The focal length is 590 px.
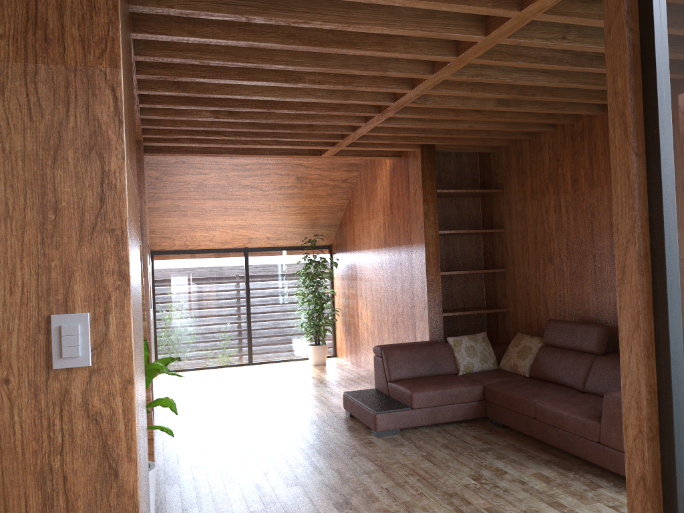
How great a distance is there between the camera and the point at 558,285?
16.1 feet

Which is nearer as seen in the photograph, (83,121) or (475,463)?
(83,121)

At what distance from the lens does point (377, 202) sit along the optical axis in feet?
21.3

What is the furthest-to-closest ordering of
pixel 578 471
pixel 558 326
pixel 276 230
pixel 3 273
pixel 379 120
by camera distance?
pixel 276 230 → pixel 558 326 → pixel 379 120 → pixel 578 471 → pixel 3 273

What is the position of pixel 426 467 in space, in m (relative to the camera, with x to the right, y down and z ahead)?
(0.46, 1.27, 3.63)

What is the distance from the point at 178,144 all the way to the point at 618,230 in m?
3.69

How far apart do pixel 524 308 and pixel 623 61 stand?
3.65 metres

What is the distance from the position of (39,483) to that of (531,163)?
4.68 meters

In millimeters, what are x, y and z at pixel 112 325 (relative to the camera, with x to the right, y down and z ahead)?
(-572, 157, 1417)

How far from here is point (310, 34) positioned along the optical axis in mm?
2790

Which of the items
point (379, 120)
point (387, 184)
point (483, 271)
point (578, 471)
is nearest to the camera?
point (578, 471)

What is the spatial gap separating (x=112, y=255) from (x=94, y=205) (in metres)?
0.13

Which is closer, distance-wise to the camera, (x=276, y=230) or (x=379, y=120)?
(x=379, y=120)

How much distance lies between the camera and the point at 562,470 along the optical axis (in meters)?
3.47

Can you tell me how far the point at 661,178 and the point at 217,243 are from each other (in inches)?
250

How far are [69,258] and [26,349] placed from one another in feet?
0.74

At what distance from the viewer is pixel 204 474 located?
3676 millimetres

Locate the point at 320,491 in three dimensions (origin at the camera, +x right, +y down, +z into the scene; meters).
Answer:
(-0.17, 1.30, 3.32)

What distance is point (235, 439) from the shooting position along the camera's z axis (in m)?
4.40

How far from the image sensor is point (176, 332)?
757 cm

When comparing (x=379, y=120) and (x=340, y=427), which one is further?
(x=340, y=427)

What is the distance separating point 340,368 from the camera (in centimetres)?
729

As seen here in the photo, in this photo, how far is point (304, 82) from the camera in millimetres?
3354
